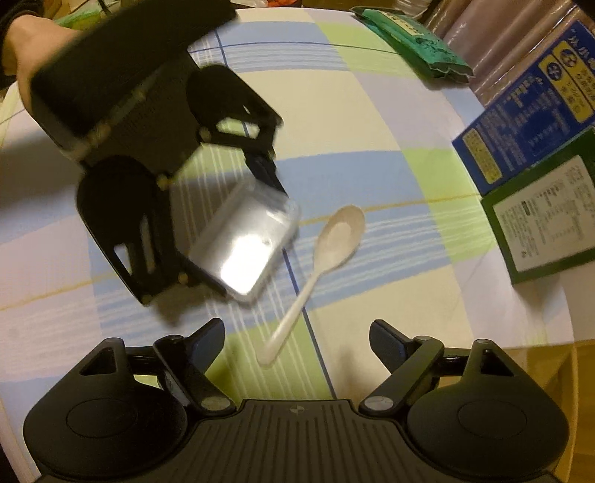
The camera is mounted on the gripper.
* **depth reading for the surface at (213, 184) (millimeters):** 229
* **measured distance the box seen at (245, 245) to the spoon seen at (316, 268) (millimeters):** 60
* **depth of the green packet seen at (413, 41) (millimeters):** 327
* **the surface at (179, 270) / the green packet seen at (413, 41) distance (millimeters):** 481
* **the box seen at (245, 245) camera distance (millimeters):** 214
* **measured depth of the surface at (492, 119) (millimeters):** 251
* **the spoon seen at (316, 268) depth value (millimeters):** 228
